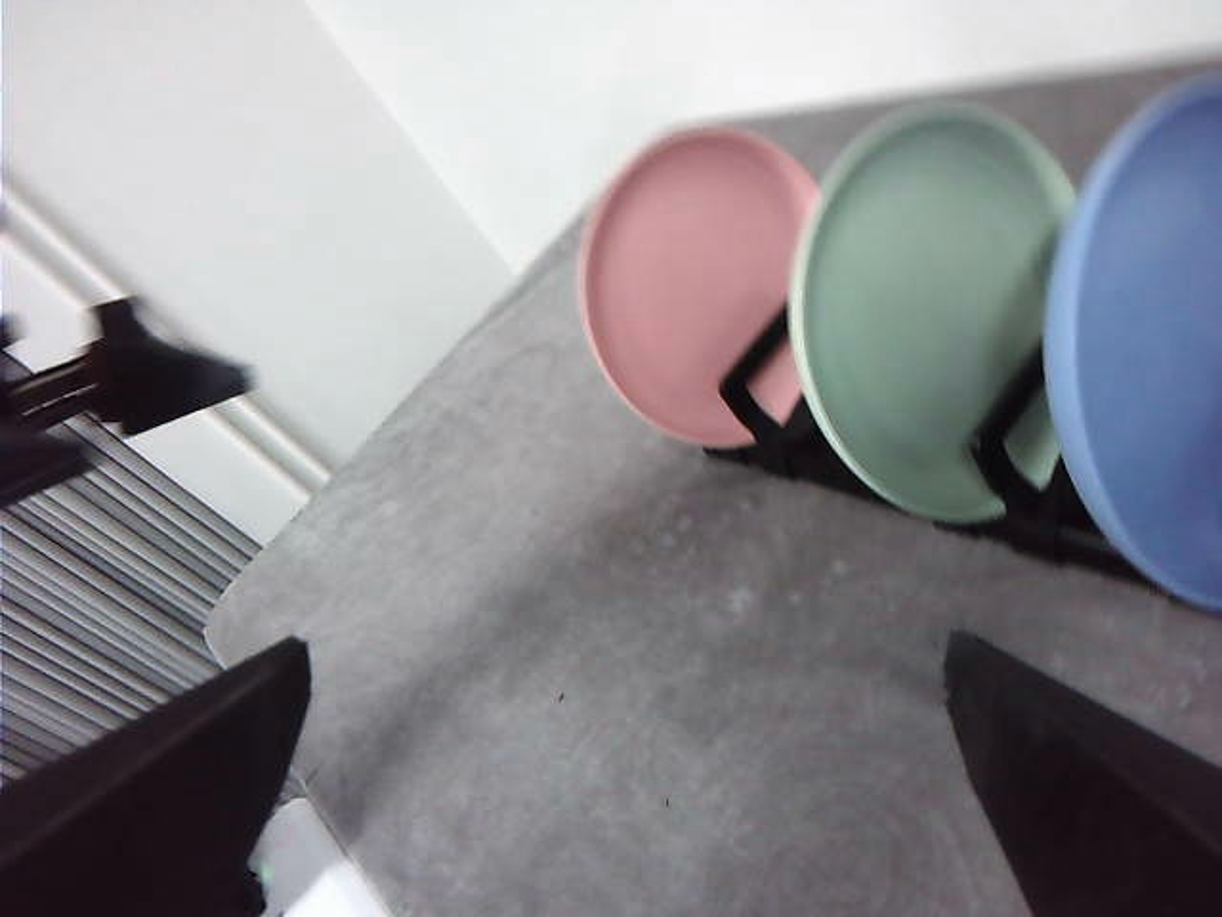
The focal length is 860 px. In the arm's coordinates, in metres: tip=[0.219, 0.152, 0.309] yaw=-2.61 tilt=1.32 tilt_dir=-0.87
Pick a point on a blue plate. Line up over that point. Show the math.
Blue plate: at (1135, 297)
Spot straight below the gripper: below the picture
Error right in the picture ≈ 0.130 m
Error up in the picture ≈ 0.216 m
Picture right, in the arm's axes = (cos(yaw), sin(yaw)) = (cos(-2.61), sin(-2.61)) = (-0.862, -0.507)
Picture up, in the arm's axes = (-sin(yaw), cos(yaw)) = (0.507, -0.862)
Move = error right × picture right + error up × picture up = 0.130 × (-0.862, -0.507) + 0.216 × (0.507, -0.862) = (-0.003, -0.252) m
New position = tip + move = (0.219, 0.152) + (-0.003, -0.252) = (0.216, -0.100) m
Distance to move = √((-0.003)² + (-0.252)²) = 0.252 m
Lined up before moving (within 0.02 m)? 0.252 ≥ 0.02, so no
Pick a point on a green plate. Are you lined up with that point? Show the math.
Green plate: at (923, 258)
Spot straight below the gripper: below the picture
Error right in the picture ≈ 0.074 m
Error up in the picture ≈ 0.311 m
Picture right, in the arm's axes = (cos(yaw), sin(yaw)) = (cos(-2.61), sin(-2.61)) = (-0.862, -0.507)
Picture up, in the arm's axes = (-sin(yaw), cos(yaw)) = (0.507, -0.862)
Move = error right × picture right + error up × picture up = 0.074 × (-0.862, -0.507) + 0.311 × (0.507, -0.862) = (0.094, -0.306) m
New position = tip + move = (0.219, 0.152) + (0.094, -0.306) = (0.313, -0.154) m
Distance to move = √(0.094² + (-0.306)²) = 0.320 m
Lined up (within 0.02 m)? 0.320 ≥ 0.02, so no
